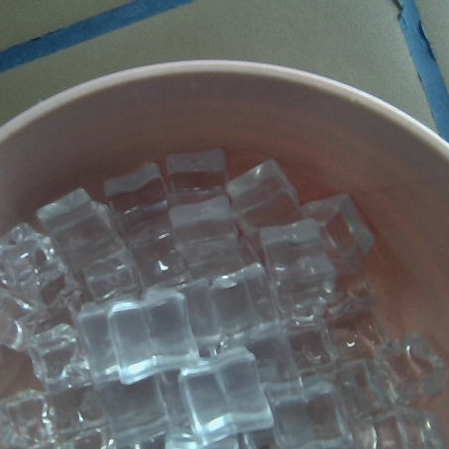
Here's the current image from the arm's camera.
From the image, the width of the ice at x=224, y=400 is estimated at 2.6 cm.
